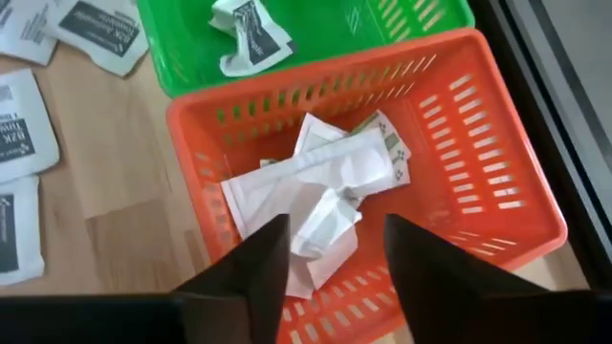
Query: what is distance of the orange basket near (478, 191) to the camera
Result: About 6.9 inches.
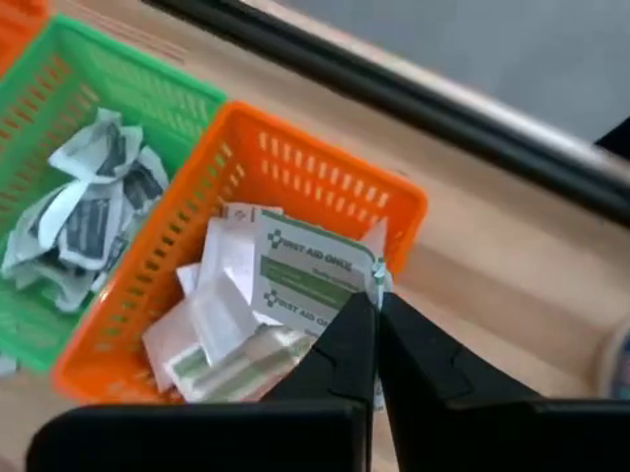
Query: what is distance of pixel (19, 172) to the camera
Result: About 9.7 inches.
